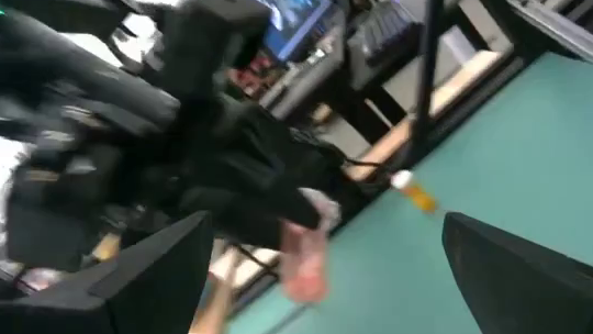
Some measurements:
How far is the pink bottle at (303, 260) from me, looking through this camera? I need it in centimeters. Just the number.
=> 18.4
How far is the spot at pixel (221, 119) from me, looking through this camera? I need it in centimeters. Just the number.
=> 17.3
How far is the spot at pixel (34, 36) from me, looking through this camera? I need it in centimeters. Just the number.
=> 17.6
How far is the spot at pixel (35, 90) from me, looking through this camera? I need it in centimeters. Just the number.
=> 17.2
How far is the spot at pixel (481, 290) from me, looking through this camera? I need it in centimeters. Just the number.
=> 8.8
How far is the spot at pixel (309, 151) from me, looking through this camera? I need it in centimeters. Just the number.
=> 53.8
